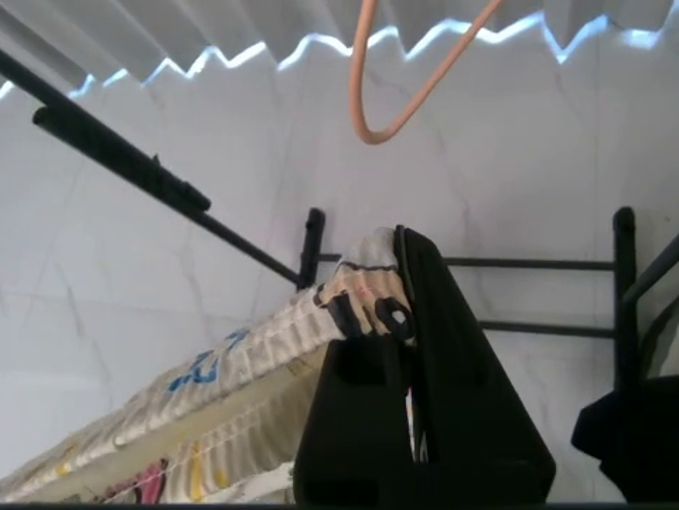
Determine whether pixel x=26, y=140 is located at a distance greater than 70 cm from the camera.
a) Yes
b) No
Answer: a) Yes
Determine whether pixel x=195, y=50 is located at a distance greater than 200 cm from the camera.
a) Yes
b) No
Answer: b) No
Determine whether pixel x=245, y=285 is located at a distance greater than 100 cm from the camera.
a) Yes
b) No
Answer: a) Yes
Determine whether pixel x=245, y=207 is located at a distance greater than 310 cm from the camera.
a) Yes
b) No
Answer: b) No
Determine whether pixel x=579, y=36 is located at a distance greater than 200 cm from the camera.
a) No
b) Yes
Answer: a) No
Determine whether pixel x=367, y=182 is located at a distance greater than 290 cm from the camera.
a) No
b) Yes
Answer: a) No
